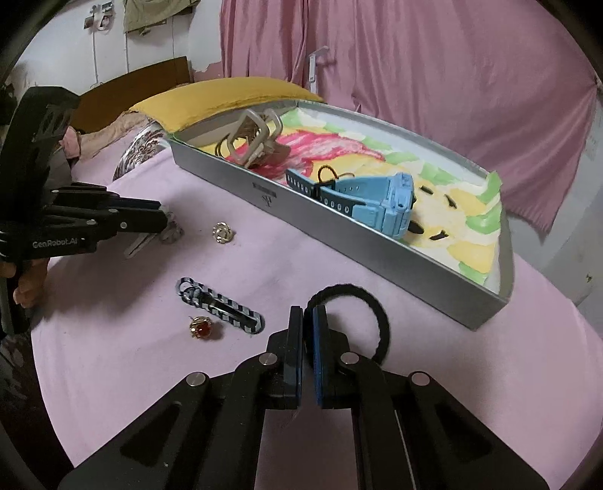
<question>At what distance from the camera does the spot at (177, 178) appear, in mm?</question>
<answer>It's about 223 mm away.</answer>
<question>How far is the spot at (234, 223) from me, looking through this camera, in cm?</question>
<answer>Its depth is about 17.8 cm.</answer>
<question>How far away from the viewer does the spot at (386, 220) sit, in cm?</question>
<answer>Somewhere near 14.4 cm.</answer>
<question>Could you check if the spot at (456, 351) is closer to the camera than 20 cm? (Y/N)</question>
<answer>Y.</answer>
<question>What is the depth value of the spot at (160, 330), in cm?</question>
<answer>The camera is 11.8 cm from the spot at (160, 330).</answer>
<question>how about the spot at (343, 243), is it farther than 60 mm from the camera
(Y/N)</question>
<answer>Y.</answer>
